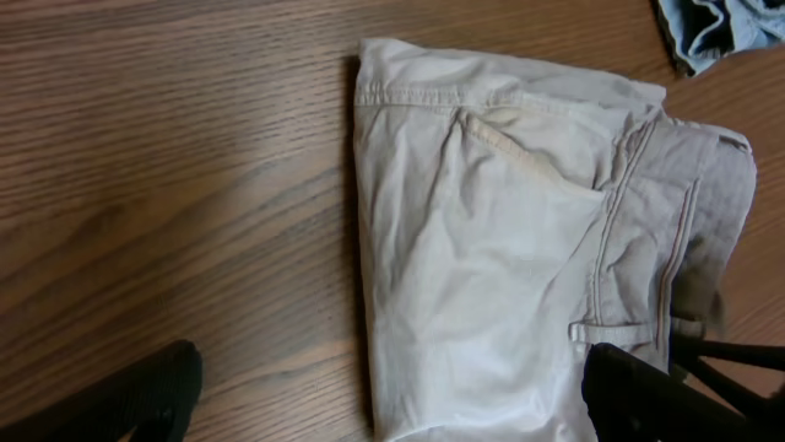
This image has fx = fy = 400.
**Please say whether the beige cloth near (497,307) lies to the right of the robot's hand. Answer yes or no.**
yes

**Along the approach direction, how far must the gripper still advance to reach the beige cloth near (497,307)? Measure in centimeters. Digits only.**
13

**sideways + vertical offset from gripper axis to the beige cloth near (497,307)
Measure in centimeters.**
6 to the right; 8 down

